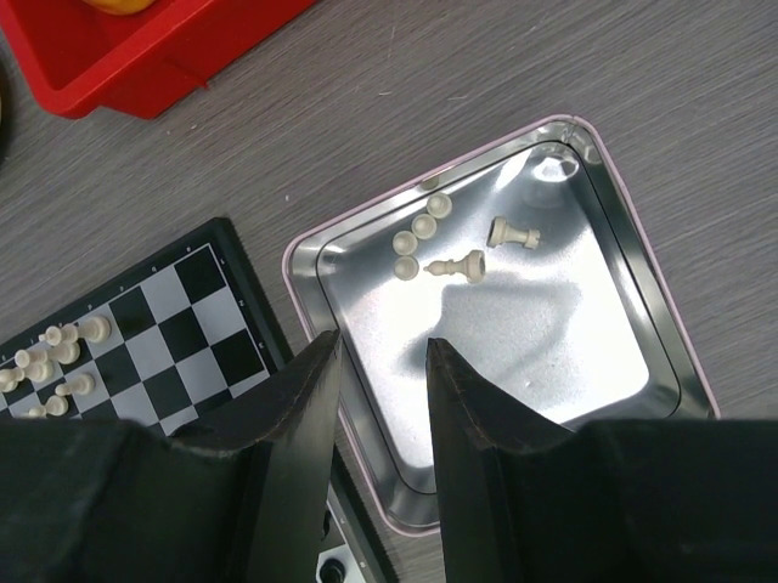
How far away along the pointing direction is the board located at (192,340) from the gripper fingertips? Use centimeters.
It's 10.4cm.
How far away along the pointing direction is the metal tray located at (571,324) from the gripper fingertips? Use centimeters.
It's 8.7cm.
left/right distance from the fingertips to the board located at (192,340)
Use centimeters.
That's 13.7cm left.
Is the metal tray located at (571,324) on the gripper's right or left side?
Going by the photo, right.
